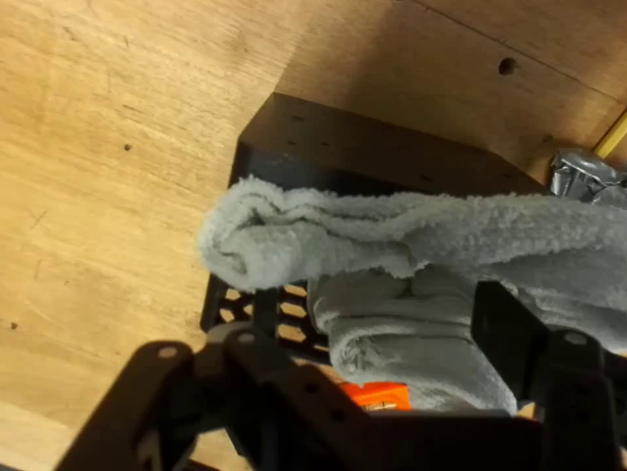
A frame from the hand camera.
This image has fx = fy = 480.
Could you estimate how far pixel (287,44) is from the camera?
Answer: 0.267 meters.
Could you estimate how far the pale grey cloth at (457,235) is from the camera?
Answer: 0.150 meters.
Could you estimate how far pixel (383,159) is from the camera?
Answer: 0.186 meters.
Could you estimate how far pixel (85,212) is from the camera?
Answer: 0.308 meters.
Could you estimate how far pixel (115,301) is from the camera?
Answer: 0.335 meters.
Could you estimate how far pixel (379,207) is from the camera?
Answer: 0.154 meters.
